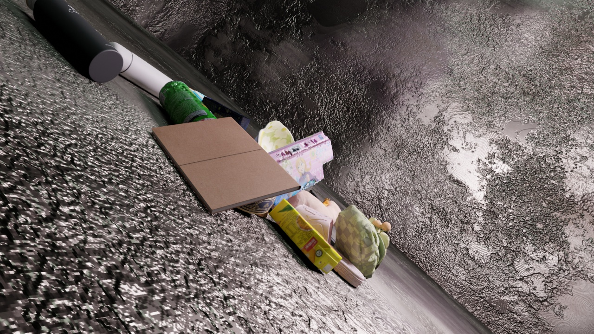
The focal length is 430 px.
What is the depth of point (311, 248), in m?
0.79
